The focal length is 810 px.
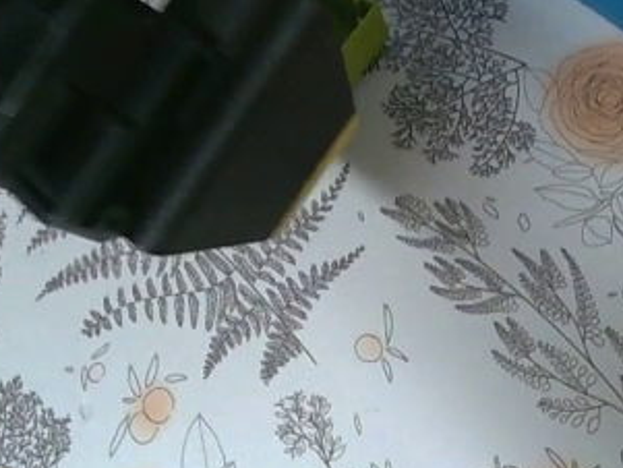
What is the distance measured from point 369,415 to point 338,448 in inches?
0.50

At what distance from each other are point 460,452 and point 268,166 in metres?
0.101

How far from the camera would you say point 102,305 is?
26.5cm

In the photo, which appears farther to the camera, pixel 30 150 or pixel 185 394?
pixel 185 394

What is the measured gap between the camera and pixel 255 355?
0.245 metres

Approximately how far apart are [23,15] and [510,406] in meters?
0.156

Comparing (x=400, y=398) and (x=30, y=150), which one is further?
(x=400, y=398)

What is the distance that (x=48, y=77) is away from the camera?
5.23 inches

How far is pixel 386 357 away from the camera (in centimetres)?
23.3

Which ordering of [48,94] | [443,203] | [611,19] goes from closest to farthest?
[48,94]
[611,19]
[443,203]

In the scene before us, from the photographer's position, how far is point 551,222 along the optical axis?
0.232m

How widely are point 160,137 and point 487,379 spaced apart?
119 millimetres

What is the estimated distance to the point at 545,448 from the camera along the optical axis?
214 mm

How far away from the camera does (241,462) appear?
23.6 cm

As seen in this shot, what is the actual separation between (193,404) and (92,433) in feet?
0.111

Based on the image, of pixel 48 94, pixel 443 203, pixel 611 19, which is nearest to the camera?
pixel 48 94

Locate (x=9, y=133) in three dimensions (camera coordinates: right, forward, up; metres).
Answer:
(-0.050, 0.134, 0.017)

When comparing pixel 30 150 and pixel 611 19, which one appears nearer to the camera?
pixel 30 150

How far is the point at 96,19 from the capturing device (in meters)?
0.134

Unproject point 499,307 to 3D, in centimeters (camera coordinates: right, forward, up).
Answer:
(5.3, 22.9, -2.1)

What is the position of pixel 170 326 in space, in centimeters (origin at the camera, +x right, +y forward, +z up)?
(-4.4, 25.6, -2.9)

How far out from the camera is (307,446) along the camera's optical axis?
232 mm

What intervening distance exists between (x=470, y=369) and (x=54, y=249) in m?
0.145
